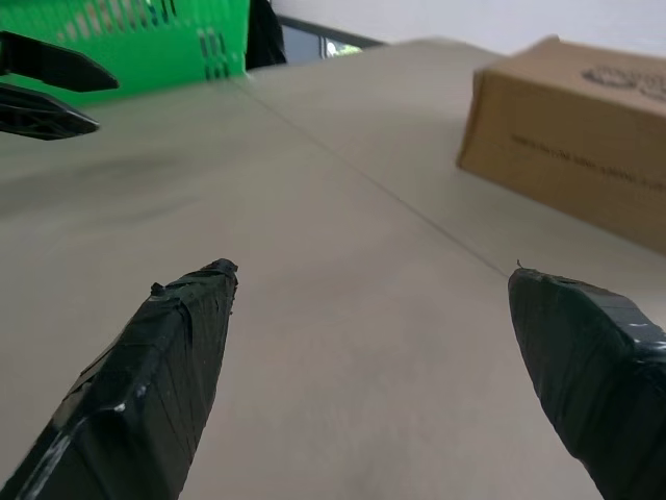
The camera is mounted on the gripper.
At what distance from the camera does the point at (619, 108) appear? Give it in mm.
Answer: It's about 235mm away.
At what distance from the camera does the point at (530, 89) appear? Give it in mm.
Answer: It's about 269mm away.
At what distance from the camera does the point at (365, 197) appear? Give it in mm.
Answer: It's about 309mm away.
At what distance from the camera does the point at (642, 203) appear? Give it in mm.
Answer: It's about 248mm away.
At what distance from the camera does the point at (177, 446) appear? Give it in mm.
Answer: It's about 67mm away.
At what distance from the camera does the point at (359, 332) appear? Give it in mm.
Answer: It's about 209mm away.
